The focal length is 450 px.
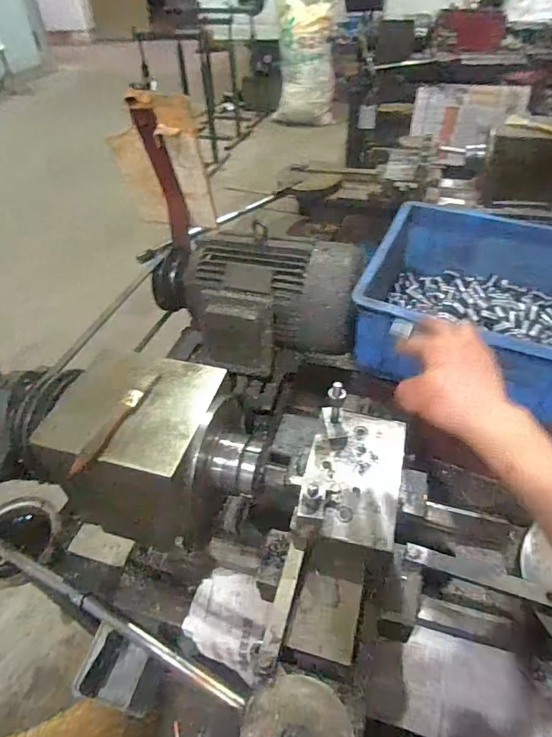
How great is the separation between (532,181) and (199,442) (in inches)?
44.29

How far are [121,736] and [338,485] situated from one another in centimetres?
107.0

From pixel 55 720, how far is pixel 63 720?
0.02 meters

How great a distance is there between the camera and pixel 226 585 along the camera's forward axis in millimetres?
634

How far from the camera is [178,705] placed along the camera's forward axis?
1.16 m

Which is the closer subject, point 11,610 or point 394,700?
point 394,700

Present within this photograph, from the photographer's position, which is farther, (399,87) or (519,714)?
(399,87)

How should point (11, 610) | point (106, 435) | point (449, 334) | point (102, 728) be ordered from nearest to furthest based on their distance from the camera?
1. point (449, 334)
2. point (106, 435)
3. point (102, 728)
4. point (11, 610)

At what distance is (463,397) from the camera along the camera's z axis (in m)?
0.39

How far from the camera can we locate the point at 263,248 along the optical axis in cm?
77.4

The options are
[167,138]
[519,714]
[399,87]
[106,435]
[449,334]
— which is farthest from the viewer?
[399,87]

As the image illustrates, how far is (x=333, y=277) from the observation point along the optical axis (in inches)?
28.42

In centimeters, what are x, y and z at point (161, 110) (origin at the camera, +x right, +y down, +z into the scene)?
(-20.6, -46.5, 81.6)

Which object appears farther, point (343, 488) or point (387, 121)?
point (387, 121)

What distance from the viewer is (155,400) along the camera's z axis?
52.7cm

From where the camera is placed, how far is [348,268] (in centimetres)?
72.7

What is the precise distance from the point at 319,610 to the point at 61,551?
427 mm

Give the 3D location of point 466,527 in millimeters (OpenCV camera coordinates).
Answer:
(250, 208, 592)

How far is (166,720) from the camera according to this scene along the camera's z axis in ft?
3.77

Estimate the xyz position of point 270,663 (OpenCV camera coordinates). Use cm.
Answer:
(-0.5, 28.6, 44.0)

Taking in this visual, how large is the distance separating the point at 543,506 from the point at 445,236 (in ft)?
1.94

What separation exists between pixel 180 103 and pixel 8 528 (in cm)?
77.0

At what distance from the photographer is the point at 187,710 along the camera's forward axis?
115.7 cm
